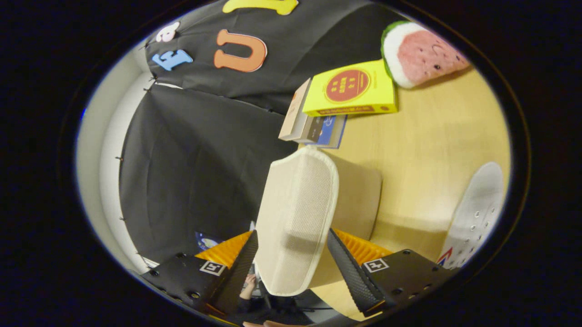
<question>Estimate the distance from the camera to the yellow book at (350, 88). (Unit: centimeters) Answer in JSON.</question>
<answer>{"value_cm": 28.5}</answer>
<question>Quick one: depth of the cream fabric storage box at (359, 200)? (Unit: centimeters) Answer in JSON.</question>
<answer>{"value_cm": 19.4}</answer>
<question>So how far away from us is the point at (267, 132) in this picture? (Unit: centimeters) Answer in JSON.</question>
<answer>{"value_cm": 94.6}</answer>
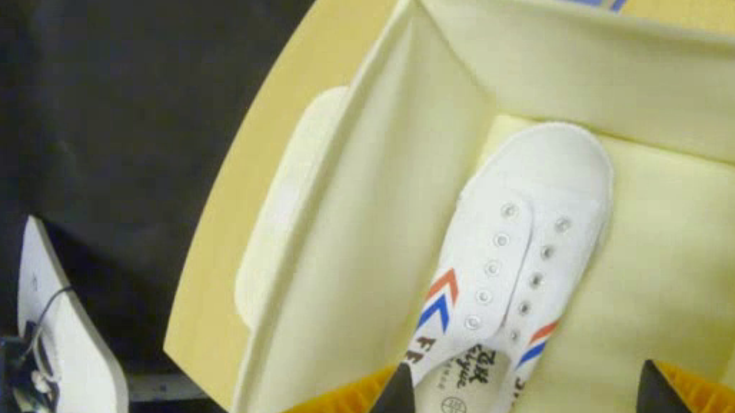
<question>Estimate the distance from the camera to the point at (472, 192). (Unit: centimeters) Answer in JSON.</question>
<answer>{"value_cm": 28.0}</answer>
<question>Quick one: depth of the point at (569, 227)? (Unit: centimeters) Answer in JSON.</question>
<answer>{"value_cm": 24.0}</answer>
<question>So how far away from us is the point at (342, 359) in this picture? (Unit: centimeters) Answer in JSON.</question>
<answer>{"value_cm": 23.5}</answer>
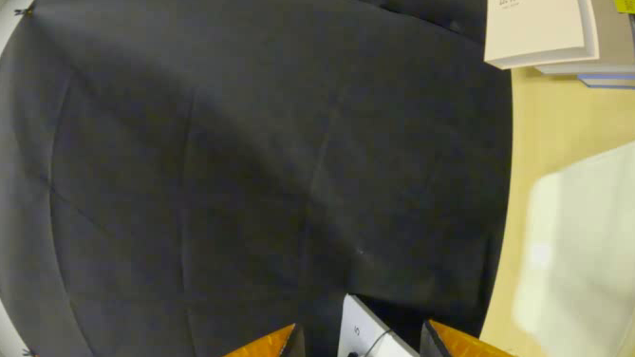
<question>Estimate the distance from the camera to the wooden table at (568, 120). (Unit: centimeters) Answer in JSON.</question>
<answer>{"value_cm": 34.3}</answer>
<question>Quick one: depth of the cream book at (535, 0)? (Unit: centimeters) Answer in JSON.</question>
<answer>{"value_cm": 26.4}</answer>
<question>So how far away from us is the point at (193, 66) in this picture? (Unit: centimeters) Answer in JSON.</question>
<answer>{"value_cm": 65.7}</answer>
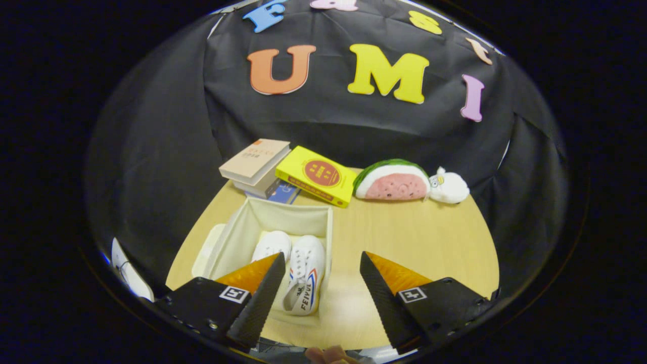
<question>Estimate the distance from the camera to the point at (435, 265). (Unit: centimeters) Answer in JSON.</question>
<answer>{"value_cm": 33.8}</answer>
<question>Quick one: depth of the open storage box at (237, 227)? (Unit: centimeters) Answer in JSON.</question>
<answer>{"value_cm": 29.8}</answer>
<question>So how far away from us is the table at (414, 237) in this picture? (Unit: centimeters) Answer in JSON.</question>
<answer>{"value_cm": 43.4}</answer>
